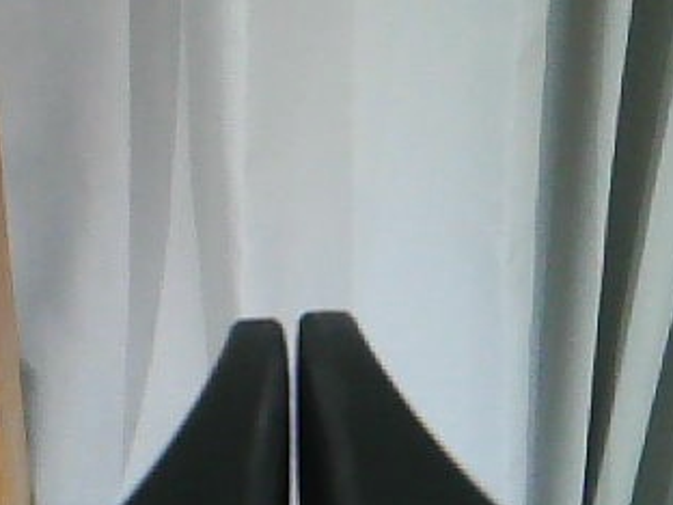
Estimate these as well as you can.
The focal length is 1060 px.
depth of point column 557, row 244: 955 mm
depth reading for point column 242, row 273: 775 mm
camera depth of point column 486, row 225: 826 mm
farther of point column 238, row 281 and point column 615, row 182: point column 615, row 182
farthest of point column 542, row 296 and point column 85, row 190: point column 542, row 296
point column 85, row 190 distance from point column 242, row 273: 153 mm
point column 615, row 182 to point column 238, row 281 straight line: 365 mm
